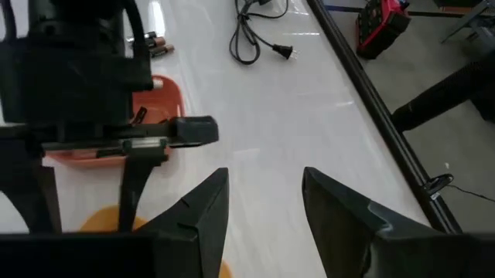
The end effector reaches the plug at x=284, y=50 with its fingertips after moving 6.0 centimeters right, 4.5 centimeters up and 40.8 centimeters forward.
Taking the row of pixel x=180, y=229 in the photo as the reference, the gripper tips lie above it.
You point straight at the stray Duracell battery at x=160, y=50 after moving 15.0 centimeters left and 4.7 centimeters up.
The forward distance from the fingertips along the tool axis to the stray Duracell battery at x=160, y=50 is 33.3 centimeters.
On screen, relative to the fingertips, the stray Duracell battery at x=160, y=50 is higher.
